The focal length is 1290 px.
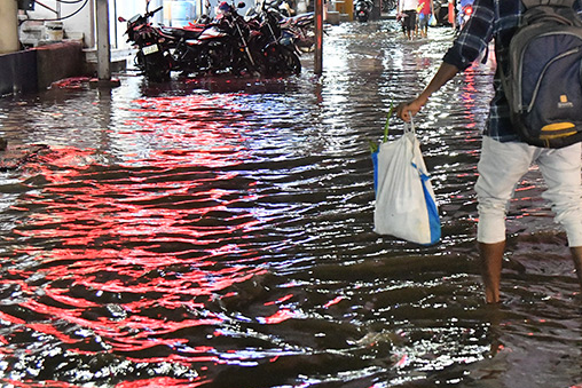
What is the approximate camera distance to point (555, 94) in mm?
5108

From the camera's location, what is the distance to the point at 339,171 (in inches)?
406

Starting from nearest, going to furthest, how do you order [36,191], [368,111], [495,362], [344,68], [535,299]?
[495,362], [535,299], [36,191], [368,111], [344,68]

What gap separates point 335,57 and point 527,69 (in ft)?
78.8

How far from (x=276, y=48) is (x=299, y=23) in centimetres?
480

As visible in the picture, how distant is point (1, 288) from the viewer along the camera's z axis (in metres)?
6.38

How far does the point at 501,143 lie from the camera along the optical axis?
5398mm

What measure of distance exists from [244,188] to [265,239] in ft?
6.72

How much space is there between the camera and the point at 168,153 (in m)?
11.6

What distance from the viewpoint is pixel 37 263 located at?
22.8 ft

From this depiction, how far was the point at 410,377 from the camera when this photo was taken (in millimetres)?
4713

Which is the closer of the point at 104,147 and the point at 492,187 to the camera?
the point at 492,187

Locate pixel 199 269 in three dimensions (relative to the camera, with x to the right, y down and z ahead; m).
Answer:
(-0.47, 0.39, 6.73)

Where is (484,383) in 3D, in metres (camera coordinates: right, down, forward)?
(0.69, 0.68, 4.60)

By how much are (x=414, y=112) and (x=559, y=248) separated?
174 centimetres

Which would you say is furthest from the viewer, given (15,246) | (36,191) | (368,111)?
(368,111)

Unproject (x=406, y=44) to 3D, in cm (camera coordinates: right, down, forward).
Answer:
(318, -415, 3557)

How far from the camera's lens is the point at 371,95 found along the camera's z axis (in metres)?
17.9

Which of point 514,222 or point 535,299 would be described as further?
point 514,222

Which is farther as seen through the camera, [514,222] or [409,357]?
[514,222]

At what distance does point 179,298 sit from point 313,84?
1465cm

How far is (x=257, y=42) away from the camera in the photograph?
74.0 ft

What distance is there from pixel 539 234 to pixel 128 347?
2.94 m
